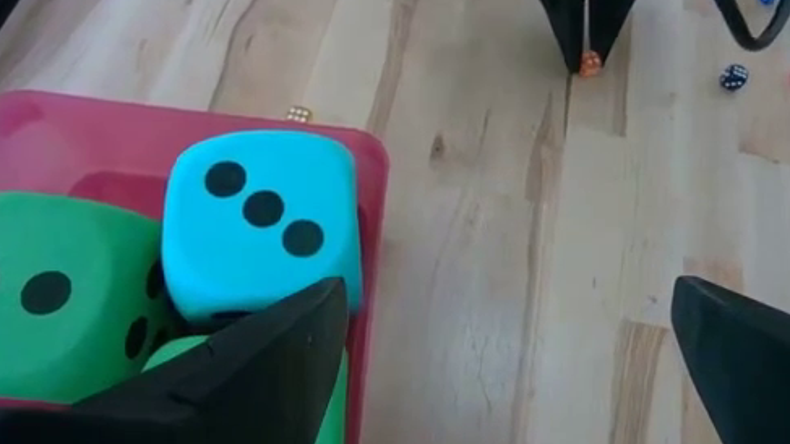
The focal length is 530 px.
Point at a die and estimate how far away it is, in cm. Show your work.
Position in the image: (261, 193)
Opposite edges: (165, 233), (357, 218)
Size in the image = √((357 − 165)² + (233 − 218)²) = 193 px
True size ≈ 7.7 cm
Depth = focal length × true size ÷ size in the image = 530 × 7.7 ÷ 193 = 21.1 cm
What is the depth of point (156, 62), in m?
0.33
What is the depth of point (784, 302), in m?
0.34
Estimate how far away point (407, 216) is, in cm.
32.1
